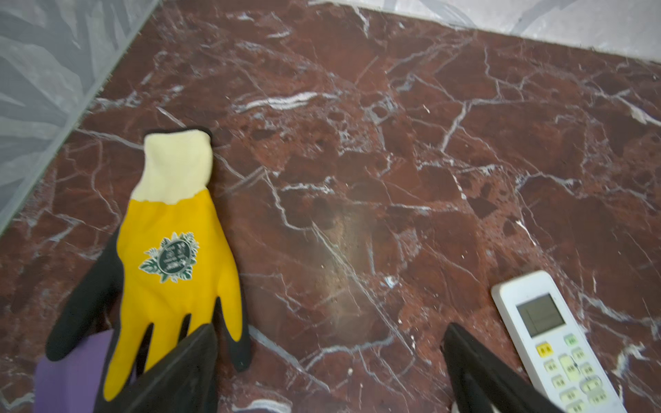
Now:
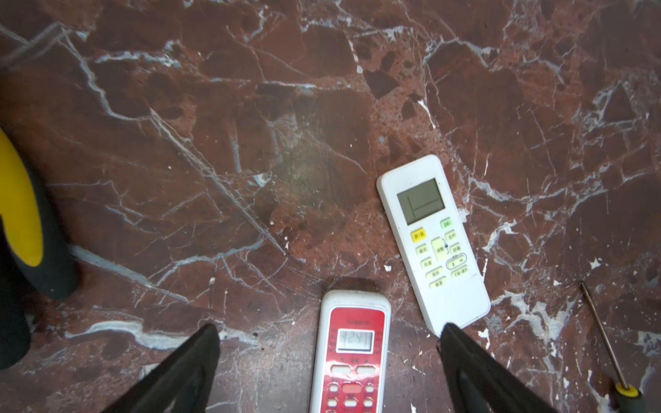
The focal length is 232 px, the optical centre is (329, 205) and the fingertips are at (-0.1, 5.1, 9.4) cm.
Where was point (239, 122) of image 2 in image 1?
[373, 234]
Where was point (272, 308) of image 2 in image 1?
[402, 410]
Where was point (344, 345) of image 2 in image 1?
out of view
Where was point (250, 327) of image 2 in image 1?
out of view
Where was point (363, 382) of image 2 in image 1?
out of view
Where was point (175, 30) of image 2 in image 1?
[331, 170]
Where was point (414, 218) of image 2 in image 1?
[536, 331]
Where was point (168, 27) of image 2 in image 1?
[327, 168]
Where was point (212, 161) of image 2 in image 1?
[353, 263]
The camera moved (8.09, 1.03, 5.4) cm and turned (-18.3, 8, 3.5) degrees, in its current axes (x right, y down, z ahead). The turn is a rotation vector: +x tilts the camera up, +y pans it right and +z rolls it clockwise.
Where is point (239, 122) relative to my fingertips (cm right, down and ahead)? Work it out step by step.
Same point in image 1: (373, 234)
Lens distortion: small
With the camera's turn undone = (373, 234) rotated by (18.3, -8, -3.5) degrees = (340, 157)
Parallax in x = 340 - 239 = 101 px
Pixels from centre = 340 - 329 = 11 px
Depth = (focal length * move right - pixels from centre * move ahead) / parallax = (232 * 8.09 - 11 * 5.4) / 101 = (1876.88 - 59.4) / 101 = 1817.48 / 101 = 18.0 cm
Right of the camera: about -7.0 cm
Down from the camera: about -6.0 cm
From the fingertips = (right, down, depth) - fingertips = (-7.0, -6.0, 18.0) - (-0.1, 5.1, 9.4) = (-6.9, -11.1, 8.6) cm
Between the fingers? no
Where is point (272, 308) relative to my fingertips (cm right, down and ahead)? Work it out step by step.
Same point in image 1: (402, 410)
Lens distortion: small
With the camera's turn undone = (402, 410) rotated by (18.3, -8, -3.5) degrees = (365, 298)
Parallax in x = 365 - 272 = 93 px
Pixels from centre = 365 - 329 = 36 px
Depth = (focal length * move right - pixels from centre * move ahead) / parallax = (232 * 8.09 - 36 * 5.4) / 93 = (1876.88 - 194.4) / 93 = 1682.48 / 93 = 18.1 cm
Right of the camera: about -4.5 cm
Down from the camera: about 7.5 cm
From the fingertips = (right, down, depth) - fingertips = (-4.5, 7.5, 18.1) - (-0.1, 5.1, 9.4) = (-4.4, 2.4, 8.7) cm
Between the fingers? no
